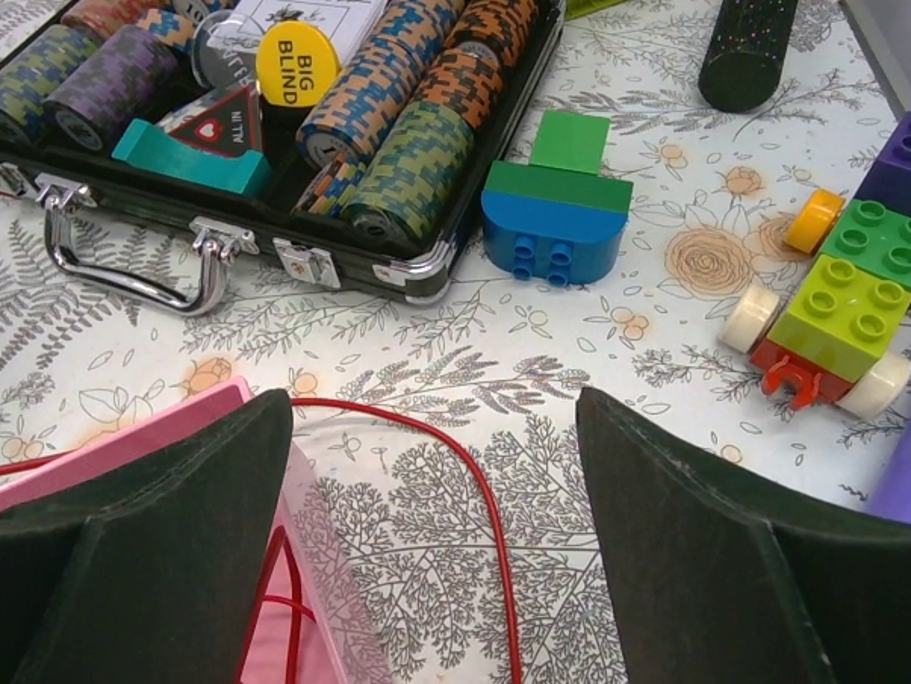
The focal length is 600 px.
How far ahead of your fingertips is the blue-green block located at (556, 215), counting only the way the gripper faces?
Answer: About 0.119 meters along the axis.
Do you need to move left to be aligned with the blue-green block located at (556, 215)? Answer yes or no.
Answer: no
